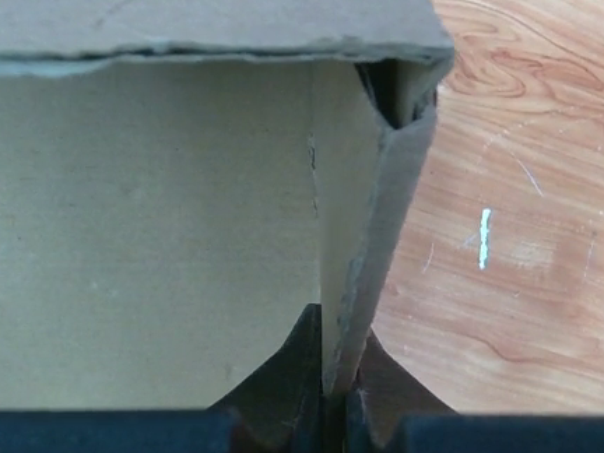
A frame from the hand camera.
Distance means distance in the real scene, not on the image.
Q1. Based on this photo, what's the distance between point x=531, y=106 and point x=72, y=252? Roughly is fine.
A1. Estimated: 20 centimeters.

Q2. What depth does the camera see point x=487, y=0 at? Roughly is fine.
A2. I'd estimate 24 centimeters.

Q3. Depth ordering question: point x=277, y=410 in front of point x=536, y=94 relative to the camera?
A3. yes

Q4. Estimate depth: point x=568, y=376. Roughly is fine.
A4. Roughly 23 centimeters from the viewpoint.

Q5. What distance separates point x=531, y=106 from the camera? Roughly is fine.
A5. The depth is 24 centimeters.

